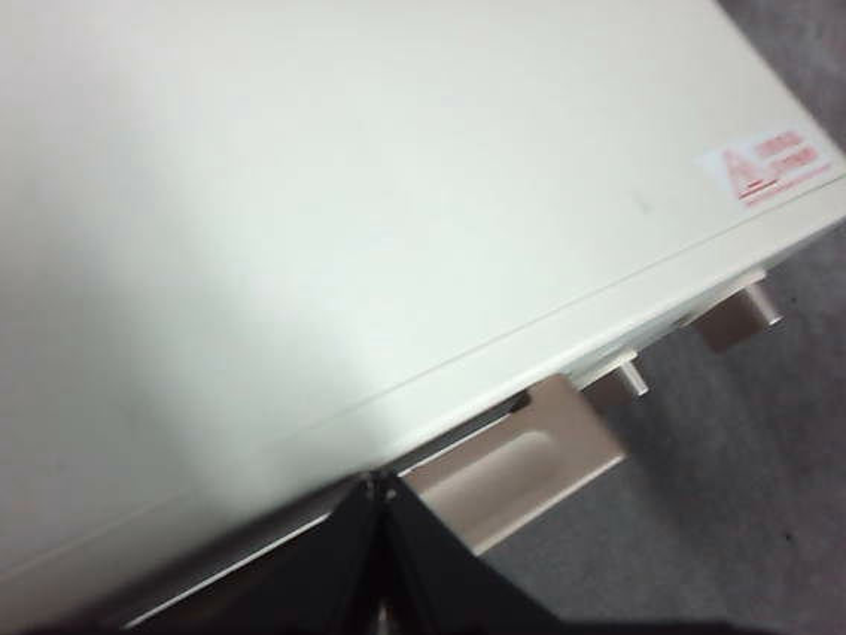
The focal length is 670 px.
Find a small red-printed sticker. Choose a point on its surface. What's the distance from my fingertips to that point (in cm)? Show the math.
Where the fingertips would meet: pixel (386, 521), depth ≈ 12.3 cm
Small red-printed sticker: pixel (758, 167), depth ≈ 21.3 cm
Ahead = object depth − fingertip depth = 21.3 − 12.3 = 9.0 cm
Right of the fingertips ≈ 11.7 cm
Down from the fingertips ≈ -8.9 cm
Distance = √(ahead² + right² + down²) = √(9.0² + 11.7² + (-8.9)²) = 17.2 cm
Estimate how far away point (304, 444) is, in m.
0.139
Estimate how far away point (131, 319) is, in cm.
13.9
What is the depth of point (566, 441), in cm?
16.5
